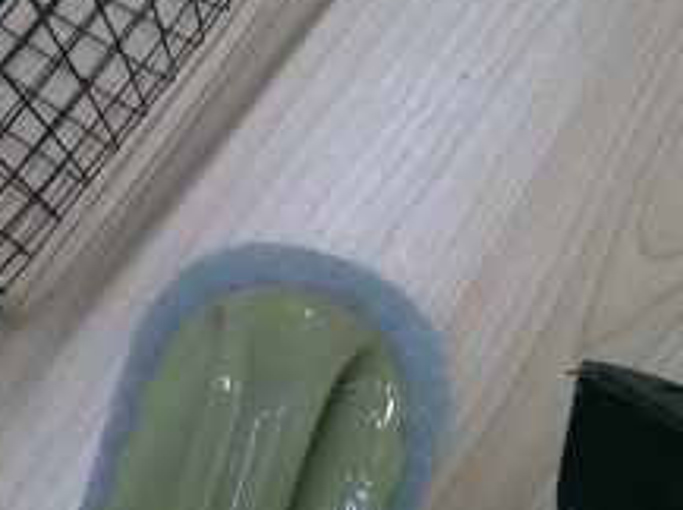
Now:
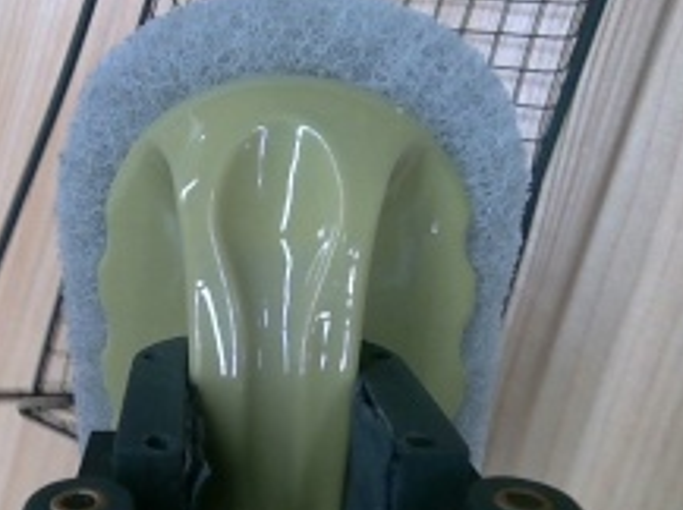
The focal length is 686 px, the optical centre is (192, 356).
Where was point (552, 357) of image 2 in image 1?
[212, 167]
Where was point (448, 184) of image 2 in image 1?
moved
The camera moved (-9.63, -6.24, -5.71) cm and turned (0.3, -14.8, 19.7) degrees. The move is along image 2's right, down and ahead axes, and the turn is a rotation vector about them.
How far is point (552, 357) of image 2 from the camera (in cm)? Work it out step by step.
In image 1: (212, 167)
Lens distortion: small
Without the rotation = (212, 167) rotated by (-0.3, 14.8, -19.7) degrees = (323, 139)
Disparity in x = 323 - 552 = -229 px
Pixels from centre = 323 - 192 = 131 px
Depth = (focal length × move right - pixels from centre × move ahead) / disparity = (686 × (-9.63) - 131 × (-5.71)) / (-229) = (-6606.18 - (-748.01)) / (-229) = -5858.17 / (-229) = 25.6 cm
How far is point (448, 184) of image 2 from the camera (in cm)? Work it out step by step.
In image 1: it moved, so can't triangulate
Depth by eye ≈ 10.3 cm
